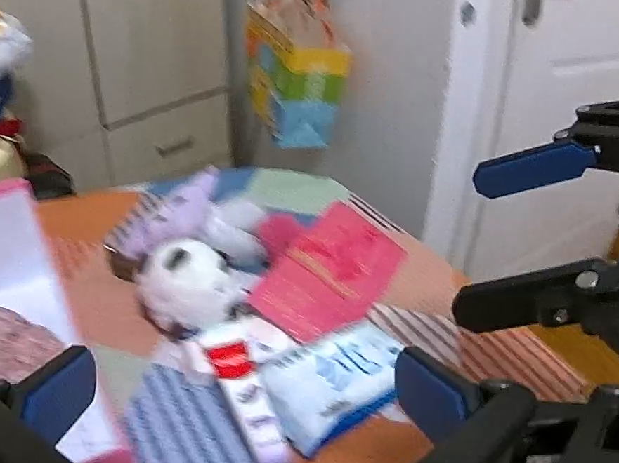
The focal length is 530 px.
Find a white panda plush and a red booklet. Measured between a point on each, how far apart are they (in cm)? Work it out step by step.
White panda plush: pixel (191, 283), depth ≈ 39.4 cm
Red booklet: pixel (328, 272), depth ≈ 46.3 cm
Difference across the image ≈ 11.5 cm
Depth difference = 46.3 - 39.4 = 6.9 cm
Distance = √(difference across the image² + depth difference²) = √(11.5² + 6.9²) = 13.4 cm
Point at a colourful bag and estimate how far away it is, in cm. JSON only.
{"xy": [296, 90], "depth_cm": 89.2}
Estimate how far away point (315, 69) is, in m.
0.867
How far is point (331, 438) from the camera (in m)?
0.338
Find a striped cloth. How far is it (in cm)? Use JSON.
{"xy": [194, 444], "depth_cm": 34.6}
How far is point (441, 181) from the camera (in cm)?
85.8
